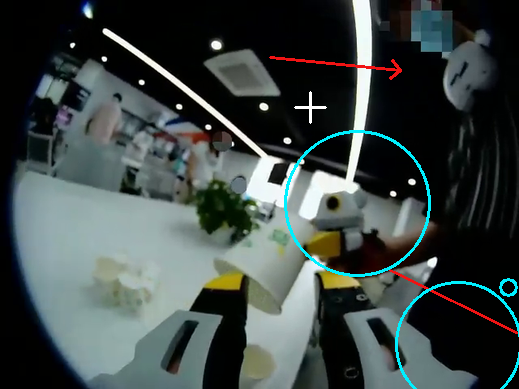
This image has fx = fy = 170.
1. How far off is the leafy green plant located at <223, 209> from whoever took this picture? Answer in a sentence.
Its depth is about 0.73 meters.
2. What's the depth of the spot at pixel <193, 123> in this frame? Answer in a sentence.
The depth is 4.90 meters.
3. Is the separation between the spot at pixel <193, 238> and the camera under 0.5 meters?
No
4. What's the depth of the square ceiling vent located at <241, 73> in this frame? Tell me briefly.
Looks like 1.87 meters.
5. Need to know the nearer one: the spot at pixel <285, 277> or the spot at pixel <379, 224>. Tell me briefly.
The spot at pixel <285, 277>, I think.
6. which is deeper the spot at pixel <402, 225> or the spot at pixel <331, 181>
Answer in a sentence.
The spot at pixel <331, 181> is further.
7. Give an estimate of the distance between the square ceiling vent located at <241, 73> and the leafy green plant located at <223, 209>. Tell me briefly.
Estimated: 2.13 meters.
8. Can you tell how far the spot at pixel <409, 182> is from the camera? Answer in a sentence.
The camera is 3.71 meters from the spot at pixel <409, 182>.
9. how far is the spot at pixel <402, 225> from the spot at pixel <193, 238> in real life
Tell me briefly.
About 5.20 meters apart.
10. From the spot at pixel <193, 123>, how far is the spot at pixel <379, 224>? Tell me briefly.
Best guess: 6.81 meters.
